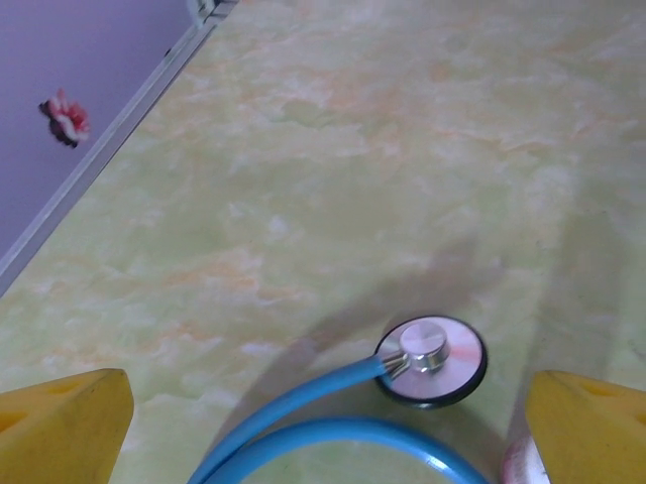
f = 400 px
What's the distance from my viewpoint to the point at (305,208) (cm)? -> 22.8 centimetres.
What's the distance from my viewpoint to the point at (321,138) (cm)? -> 26.1 centimetres.
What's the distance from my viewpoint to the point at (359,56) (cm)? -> 31.2 centimetres.
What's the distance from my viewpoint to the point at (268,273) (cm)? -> 20.5 centimetres.
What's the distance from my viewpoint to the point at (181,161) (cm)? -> 26.0 centimetres.
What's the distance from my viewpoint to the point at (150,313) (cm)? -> 19.7 centimetres.
